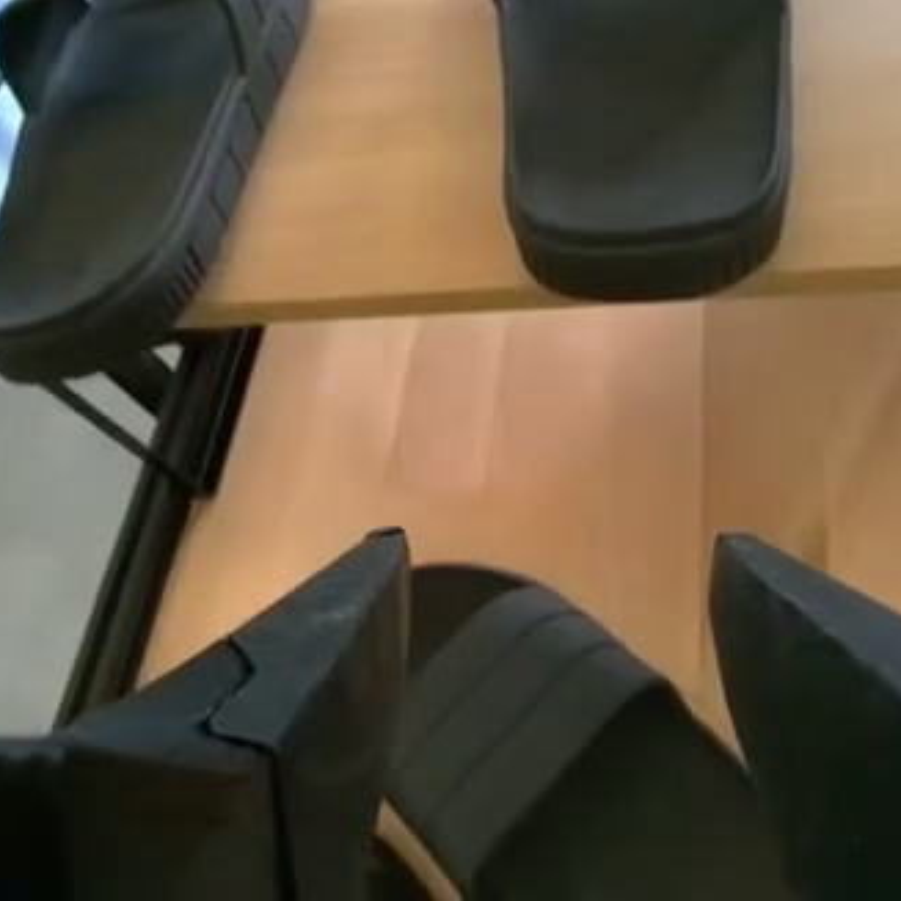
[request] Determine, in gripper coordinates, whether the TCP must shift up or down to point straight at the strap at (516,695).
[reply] In the gripper's frame, the vertical direction toward the strap at (516,695) is down.
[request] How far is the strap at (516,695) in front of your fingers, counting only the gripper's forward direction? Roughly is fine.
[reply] The forward offset of the strap at (516,695) from the gripper's fingertips along the approach axis is 15 centimeters.
